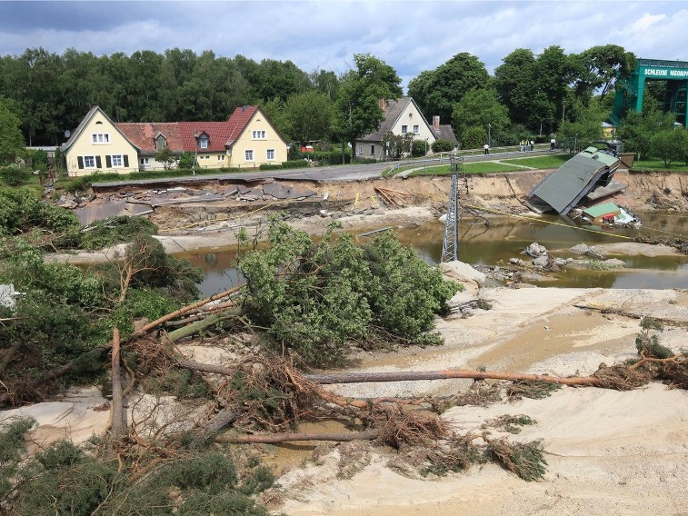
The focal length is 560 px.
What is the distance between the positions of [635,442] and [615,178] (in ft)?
131

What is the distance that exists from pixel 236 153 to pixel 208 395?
125ft

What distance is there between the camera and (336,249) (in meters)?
16.1

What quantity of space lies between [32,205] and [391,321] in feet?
75.5

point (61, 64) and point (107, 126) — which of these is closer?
point (107, 126)

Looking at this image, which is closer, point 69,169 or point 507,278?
point 507,278

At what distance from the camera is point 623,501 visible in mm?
9821

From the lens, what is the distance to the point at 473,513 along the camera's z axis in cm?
976

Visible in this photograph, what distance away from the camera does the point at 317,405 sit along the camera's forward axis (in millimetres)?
13455

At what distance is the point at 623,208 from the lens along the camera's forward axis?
40954 millimetres

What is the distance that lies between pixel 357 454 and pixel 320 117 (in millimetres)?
52467

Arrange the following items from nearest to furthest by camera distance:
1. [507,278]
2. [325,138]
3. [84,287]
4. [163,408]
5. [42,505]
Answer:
1. [42,505]
2. [163,408]
3. [84,287]
4. [507,278]
5. [325,138]

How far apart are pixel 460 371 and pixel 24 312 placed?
10.9 m

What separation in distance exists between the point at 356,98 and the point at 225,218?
20.2 meters

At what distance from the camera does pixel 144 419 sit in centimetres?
1255

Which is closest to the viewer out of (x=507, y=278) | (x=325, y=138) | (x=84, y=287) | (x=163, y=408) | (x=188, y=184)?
(x=163, y=408)

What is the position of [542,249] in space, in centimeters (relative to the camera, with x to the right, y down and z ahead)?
(1099, -48, 3061)

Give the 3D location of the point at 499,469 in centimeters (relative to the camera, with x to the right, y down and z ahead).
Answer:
(312, 424, 1111)

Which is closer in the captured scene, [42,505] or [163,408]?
[42,505]

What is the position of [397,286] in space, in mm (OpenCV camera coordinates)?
(1666, 888, 17217)

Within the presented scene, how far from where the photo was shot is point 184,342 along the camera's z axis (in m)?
16.2

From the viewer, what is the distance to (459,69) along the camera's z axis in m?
69.4

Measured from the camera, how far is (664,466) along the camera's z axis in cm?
1083
